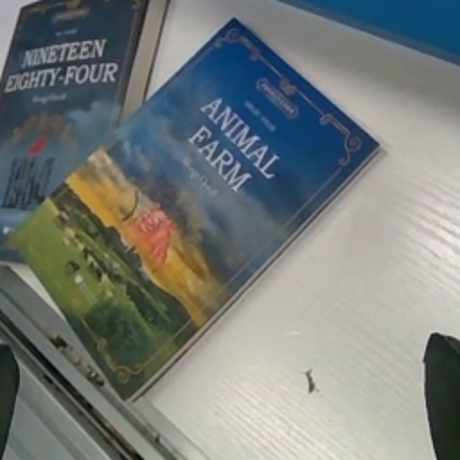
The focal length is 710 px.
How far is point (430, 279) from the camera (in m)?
0.356
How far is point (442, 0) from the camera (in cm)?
38.0
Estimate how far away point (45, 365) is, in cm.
49.9
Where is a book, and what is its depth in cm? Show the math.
Location: (157, 232)
Opposite edges: (69, 321), (306, 83)
Apparent size = √((306 − 69)² + (321 − 83)²) = 336 px
Actual size ≈ 20.3 cm
Distance = focal length × actual size / apparent size = 710 × 20.3 / 336 = 42.9 cm
